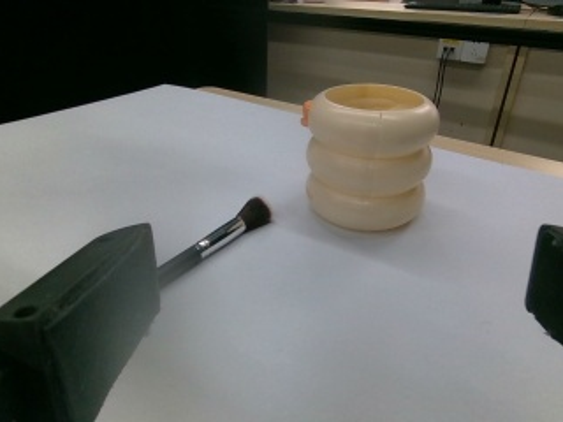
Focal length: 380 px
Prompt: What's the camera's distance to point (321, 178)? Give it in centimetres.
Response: About 30.3 centimetres.

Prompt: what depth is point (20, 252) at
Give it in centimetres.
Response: About 29.8 centimetres.

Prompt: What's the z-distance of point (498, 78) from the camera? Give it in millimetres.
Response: 1316 millimetres from the camera.

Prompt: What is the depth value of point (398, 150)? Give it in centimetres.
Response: Around 26.6 centimetres.

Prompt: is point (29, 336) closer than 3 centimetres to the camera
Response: No.

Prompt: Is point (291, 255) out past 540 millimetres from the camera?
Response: No.

